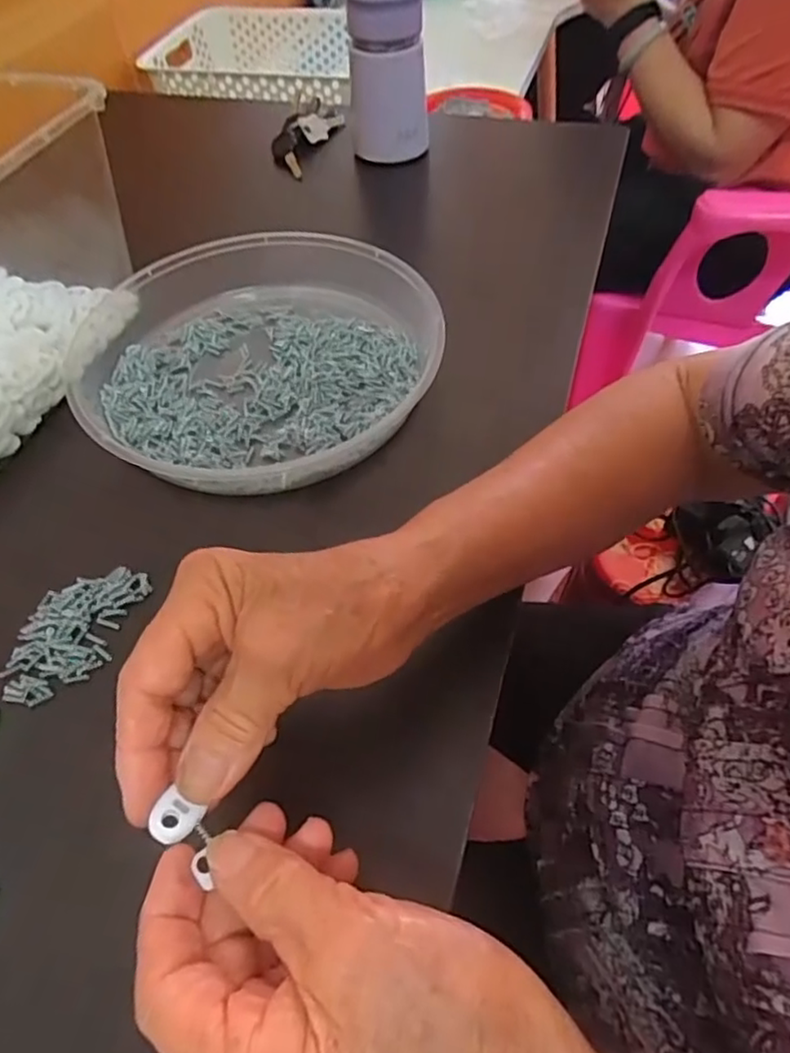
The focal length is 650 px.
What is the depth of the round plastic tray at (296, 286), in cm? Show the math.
Edges: (71, 388), (430, 386)
True span: about 23.8 cm
Span in pixels = sqrt((430 - 71)^2 + (388 - 386)^2) = 359 px
Distance = focal length * true span / span in pixels = 650 * 23.8 / 359 = 43.1 cm
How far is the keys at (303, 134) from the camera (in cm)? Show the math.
Edges: (328, 105), (280, 167)
True span: about 7.7 cm
Span in pixels = sqrt((328 - 280)^2 + (167 - 105)^2) = 78 px
Distance = focal length * true span / span in pixels = 650 * 7.7 / 78 = 64.2 cm
